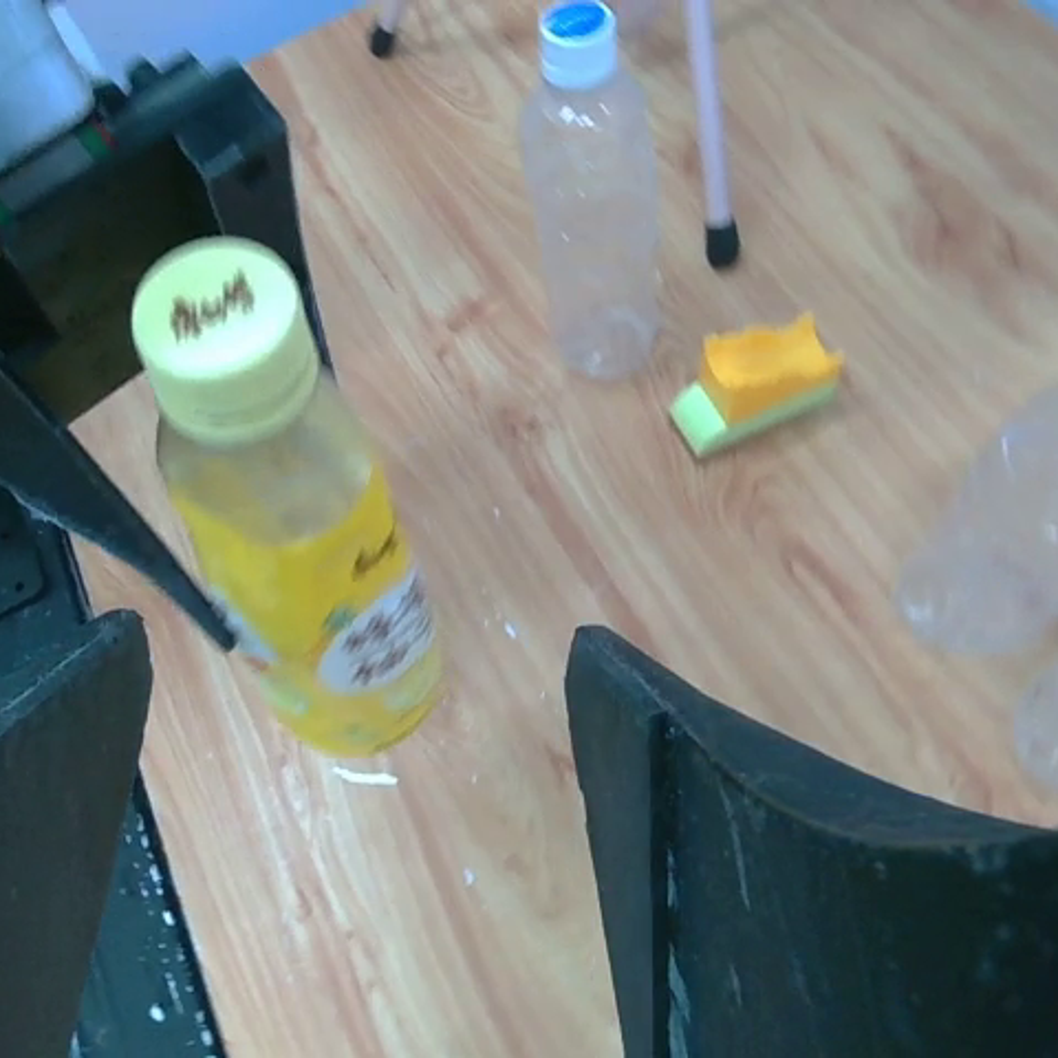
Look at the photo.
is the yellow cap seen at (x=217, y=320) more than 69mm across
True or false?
False.
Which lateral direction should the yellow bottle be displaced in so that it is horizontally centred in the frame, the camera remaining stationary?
Right.
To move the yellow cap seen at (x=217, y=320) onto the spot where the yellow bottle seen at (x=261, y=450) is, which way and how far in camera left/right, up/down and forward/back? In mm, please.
5mm right; 21mm down; 14mm forward.
